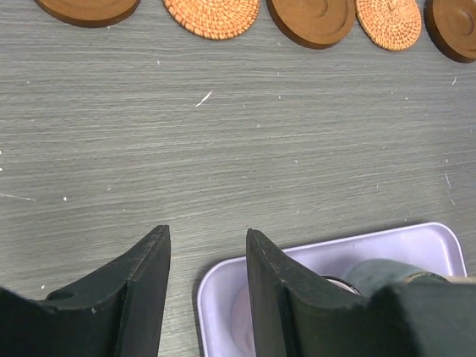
the wooden coaster seen at (315,19) distance along gripper axis - 30.7 centimetres
the woven coaster seen at (389,14) separation from fingertips - 41.6 centimetres
TCP lateral offset to the wooden coaster seen at (315,19) - 11.8 centimetres to the right
